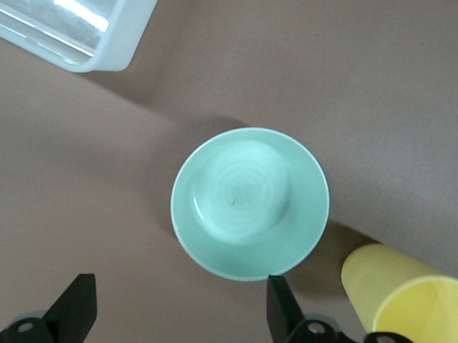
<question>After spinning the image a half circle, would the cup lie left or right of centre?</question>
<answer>left</answer>
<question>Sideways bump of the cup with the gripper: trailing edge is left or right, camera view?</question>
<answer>left</answer>
